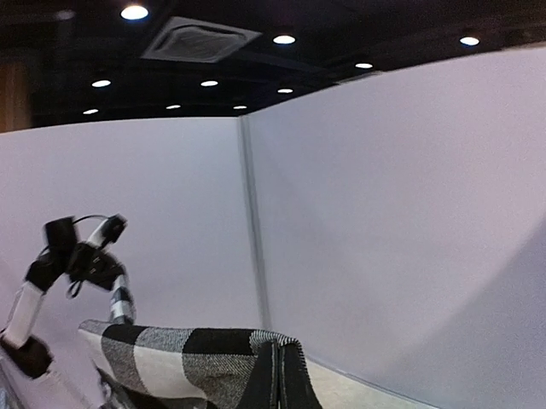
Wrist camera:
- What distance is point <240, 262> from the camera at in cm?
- 112.3 cm
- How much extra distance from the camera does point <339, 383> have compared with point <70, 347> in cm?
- 16.8 cm
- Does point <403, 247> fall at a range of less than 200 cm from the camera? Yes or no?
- Yes
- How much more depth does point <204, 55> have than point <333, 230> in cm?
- 186.5 cm
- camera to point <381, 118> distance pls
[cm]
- 67.4 cm
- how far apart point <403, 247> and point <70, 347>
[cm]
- 101.4 cm
